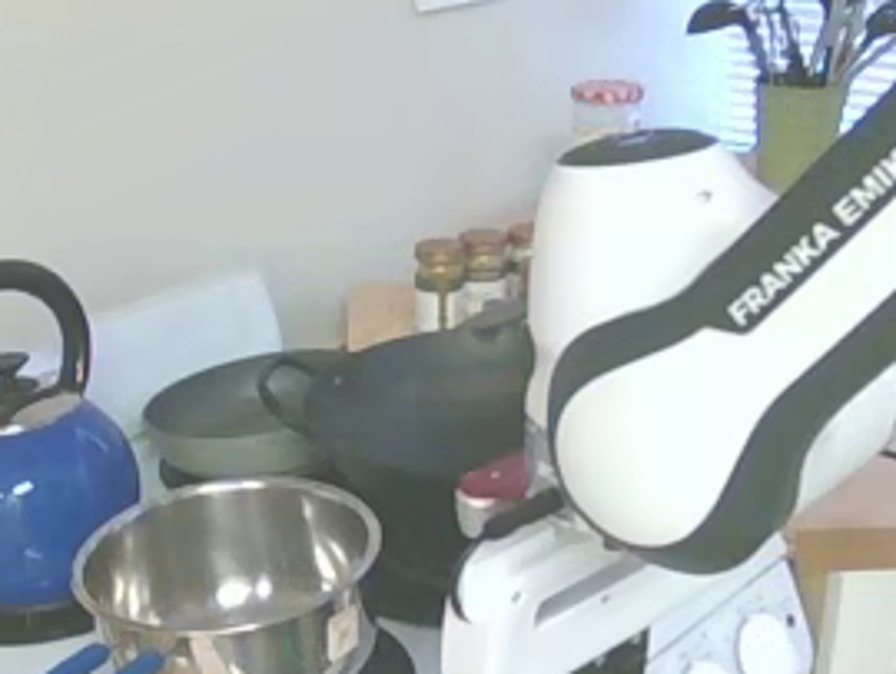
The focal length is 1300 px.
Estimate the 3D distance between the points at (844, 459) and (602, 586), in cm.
17.7
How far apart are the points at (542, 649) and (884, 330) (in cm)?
26.6
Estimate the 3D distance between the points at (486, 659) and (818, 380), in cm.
23.4
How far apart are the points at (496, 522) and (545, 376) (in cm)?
7.1
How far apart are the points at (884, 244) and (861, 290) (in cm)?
1.6
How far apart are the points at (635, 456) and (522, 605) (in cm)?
15.9
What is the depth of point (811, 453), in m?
0.44
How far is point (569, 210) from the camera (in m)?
0.55
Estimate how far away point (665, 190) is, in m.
0.53
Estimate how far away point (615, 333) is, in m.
0.46
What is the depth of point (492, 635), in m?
0.59
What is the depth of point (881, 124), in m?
0.38
